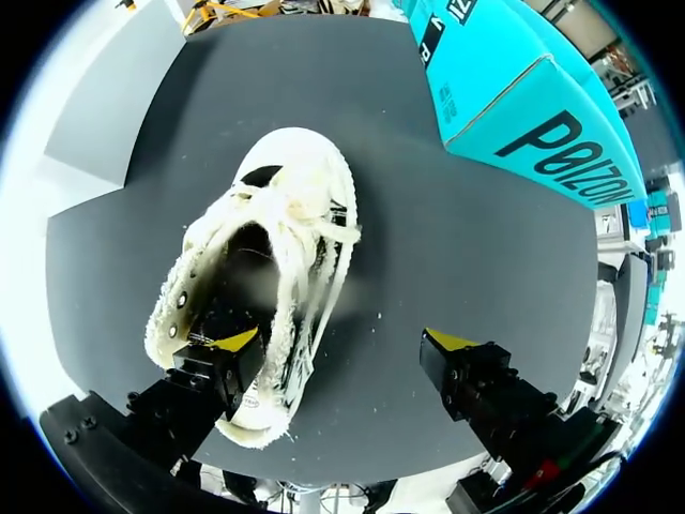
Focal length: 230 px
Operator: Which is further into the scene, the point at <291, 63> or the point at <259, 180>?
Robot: Farther: the point at <291, 63>
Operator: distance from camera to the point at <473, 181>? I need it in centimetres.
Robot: That's 19.9 cm.
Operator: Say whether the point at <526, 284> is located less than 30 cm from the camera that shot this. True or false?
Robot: True
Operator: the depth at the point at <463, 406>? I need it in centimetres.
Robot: 6.1 cm, roughly.
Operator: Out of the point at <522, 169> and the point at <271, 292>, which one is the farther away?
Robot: The point at <522, 169> is further away.
